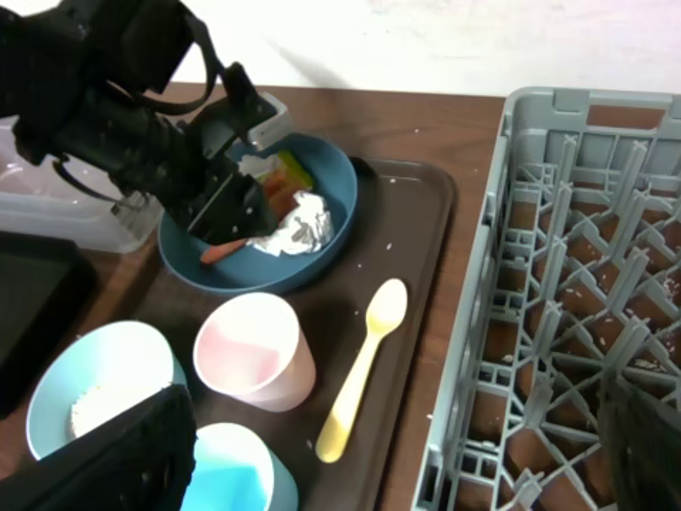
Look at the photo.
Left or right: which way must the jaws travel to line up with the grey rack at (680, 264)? right
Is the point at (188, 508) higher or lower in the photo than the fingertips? lower
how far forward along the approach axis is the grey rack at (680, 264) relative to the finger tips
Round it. 11 inches
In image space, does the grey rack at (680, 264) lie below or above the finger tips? above
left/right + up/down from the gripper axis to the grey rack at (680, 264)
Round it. right by 10 inches / down by 4 inches
